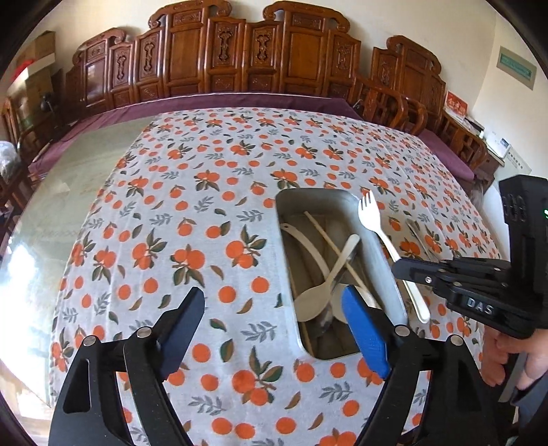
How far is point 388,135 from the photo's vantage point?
59.8 centimetres

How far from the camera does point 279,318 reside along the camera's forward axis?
0.227 metres

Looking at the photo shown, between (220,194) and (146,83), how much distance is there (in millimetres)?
1253

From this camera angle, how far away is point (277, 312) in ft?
0.761

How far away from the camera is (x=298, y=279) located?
258 millimetres

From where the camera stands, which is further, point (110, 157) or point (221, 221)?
point (110, 157)

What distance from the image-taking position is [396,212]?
35.6 centimetres

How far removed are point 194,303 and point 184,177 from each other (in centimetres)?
31.2

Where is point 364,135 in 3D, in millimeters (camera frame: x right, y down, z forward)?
(275, -296, 548)

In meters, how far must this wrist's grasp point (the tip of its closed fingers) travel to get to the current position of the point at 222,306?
0.125

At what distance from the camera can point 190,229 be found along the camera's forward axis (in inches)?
11.35

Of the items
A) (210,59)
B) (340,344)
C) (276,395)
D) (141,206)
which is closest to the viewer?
(276,395)

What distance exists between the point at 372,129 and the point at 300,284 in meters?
0.617

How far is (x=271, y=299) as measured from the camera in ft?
0.787

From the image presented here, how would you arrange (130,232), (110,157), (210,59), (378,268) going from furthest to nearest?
(210,59) > (110,157) > (130,232) > (378,268)

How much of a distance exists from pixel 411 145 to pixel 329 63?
805 millimetres

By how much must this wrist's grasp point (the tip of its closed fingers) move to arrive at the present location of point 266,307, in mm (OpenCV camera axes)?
(-8, 51, 104)

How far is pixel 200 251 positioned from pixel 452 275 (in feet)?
0.924

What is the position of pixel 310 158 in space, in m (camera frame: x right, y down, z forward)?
(0.079, -0.160, 0.425)

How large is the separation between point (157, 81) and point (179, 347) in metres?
1.450

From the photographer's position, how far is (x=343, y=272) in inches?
10.08

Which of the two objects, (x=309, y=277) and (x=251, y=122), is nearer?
(x=309, y=277)

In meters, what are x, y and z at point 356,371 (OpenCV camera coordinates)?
(0.096, 0.159, 0.192)

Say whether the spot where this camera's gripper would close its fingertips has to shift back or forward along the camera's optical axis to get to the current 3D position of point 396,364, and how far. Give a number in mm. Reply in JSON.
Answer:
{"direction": "back", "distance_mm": 75}

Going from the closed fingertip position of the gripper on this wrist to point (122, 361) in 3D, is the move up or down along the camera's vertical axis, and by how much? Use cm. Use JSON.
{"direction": "down", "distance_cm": 1.7}

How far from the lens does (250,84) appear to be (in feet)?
3.339
